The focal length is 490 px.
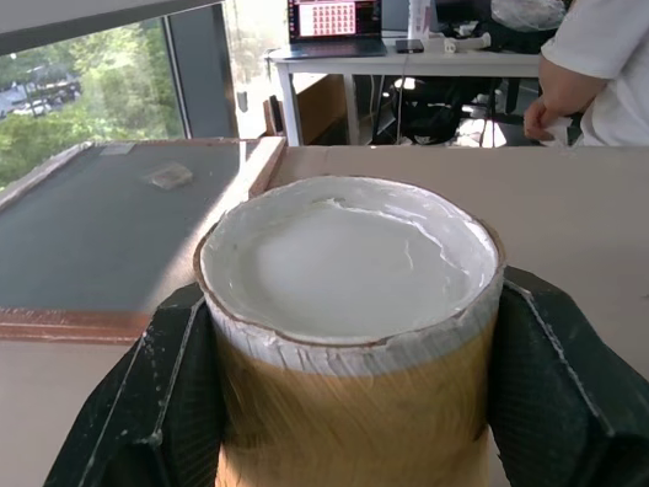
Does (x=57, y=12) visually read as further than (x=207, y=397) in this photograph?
Yes

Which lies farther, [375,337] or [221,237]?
[221,237]

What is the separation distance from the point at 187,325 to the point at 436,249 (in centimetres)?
4.5

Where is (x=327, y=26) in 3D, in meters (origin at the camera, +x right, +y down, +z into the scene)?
(0.009, -0.666, 1.508)

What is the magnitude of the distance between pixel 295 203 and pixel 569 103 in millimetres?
912

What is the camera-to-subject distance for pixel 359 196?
10.2 centimetres

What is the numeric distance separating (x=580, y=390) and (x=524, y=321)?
0.016 metres

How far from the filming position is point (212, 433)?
7.6cm

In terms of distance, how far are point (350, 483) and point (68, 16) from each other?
3.150 feet

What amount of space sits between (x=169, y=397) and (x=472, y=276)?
0.159ft

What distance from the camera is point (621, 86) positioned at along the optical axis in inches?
32.10

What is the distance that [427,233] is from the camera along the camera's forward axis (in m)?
0.092

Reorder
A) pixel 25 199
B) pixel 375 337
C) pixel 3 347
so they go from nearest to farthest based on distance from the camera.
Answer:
pixel 375 337, pixel 3 347, pixel 25 199

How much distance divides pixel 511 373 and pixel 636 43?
2.924 feet

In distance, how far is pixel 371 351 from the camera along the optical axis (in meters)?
0.064

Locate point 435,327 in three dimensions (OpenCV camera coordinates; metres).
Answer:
(0.015, 0.011, 0.066)

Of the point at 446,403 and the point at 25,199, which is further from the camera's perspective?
the point at 25,199

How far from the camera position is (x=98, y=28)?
0.893 metres

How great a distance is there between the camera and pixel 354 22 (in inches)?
59.24

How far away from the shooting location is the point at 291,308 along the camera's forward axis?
0.244 feet

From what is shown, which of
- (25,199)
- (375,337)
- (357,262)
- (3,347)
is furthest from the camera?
(25,199)

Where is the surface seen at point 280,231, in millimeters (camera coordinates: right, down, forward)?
(-9, -2, 95)

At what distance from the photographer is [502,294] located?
0.277ft
